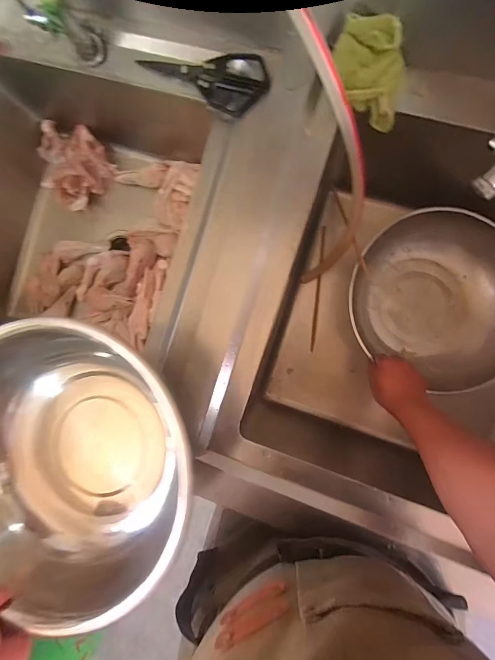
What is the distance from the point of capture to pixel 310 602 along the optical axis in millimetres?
267

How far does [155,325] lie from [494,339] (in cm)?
64.9

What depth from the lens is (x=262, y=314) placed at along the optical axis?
1.603 feet

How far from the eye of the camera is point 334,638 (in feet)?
0.723

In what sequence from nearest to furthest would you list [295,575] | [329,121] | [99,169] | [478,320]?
[295,575] < [329,121] < [478,320] < [99,169]

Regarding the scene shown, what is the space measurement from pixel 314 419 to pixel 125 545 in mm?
472

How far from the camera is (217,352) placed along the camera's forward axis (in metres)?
0.489

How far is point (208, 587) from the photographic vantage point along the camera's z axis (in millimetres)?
434

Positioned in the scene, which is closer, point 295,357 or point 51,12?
point 51,12

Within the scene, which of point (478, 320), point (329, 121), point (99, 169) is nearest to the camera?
point (329, 121)

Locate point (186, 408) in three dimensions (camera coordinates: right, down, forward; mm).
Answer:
(-92, 120, 507)

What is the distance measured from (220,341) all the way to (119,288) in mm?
436

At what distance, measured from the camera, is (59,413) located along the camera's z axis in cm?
49.9

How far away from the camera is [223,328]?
49.0 cm

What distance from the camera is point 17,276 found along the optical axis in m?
0.838

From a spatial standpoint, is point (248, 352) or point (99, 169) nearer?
point (248, 352)

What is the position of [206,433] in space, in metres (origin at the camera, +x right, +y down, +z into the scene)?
(-0.061, 0.154, 0.497)

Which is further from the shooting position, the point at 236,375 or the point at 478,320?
the point at 478,320

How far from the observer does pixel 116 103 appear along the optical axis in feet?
2.474

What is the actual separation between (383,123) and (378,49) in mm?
86

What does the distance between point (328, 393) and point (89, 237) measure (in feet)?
2.495

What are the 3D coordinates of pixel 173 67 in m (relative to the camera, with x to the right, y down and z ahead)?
(-0.118, -0.418, 0.540)

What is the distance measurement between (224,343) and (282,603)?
0.303m
